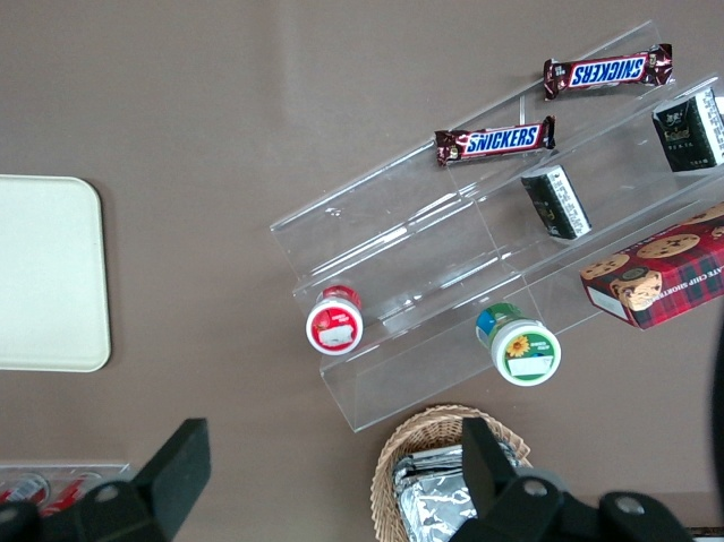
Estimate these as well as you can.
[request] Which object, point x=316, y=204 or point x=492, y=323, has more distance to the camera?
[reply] point x=316, y=204
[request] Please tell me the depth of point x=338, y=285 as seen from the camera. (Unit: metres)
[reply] 0.500
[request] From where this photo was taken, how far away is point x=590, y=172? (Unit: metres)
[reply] 0.559
